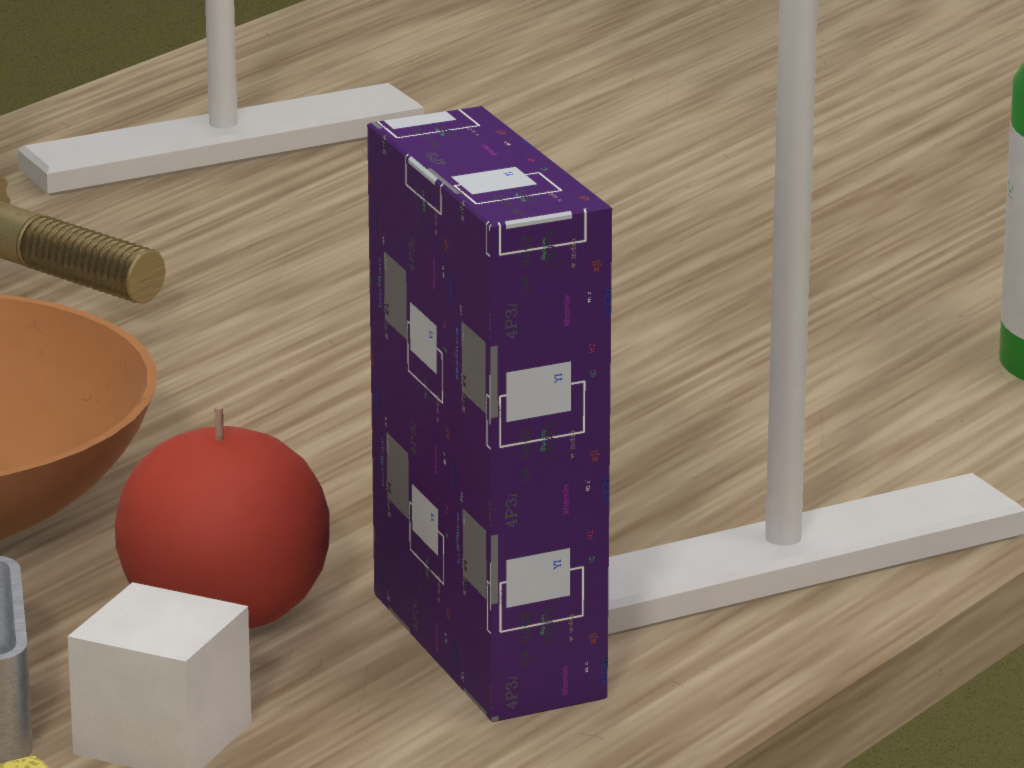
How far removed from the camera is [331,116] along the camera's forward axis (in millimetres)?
1639

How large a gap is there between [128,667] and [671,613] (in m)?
0.181

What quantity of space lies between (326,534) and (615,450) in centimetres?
15.9

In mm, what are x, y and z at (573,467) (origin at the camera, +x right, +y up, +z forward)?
(17, -24, 1181)

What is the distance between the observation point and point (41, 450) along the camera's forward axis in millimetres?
1359

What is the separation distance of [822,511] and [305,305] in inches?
10.31

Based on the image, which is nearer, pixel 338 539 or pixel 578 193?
pixel 578 193

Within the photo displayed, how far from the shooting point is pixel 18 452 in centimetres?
136.3

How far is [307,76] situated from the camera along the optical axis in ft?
5.638

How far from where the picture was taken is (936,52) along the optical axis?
1.746 metres

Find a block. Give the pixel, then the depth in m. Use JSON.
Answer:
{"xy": [159, 679], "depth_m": 1.163}

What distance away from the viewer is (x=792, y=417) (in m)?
1.266

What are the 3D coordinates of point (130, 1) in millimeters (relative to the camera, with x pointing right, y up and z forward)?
(-385, 386, 4217)

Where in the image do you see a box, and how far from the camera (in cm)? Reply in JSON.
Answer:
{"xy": [491, 408], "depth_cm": 116.3}

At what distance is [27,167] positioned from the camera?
5.263 ft

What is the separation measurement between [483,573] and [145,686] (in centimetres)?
10.2

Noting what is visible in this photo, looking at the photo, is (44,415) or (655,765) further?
(44,415)

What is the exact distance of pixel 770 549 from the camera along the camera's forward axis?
1.281 metres

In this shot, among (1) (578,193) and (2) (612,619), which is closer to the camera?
(1) (578,193)
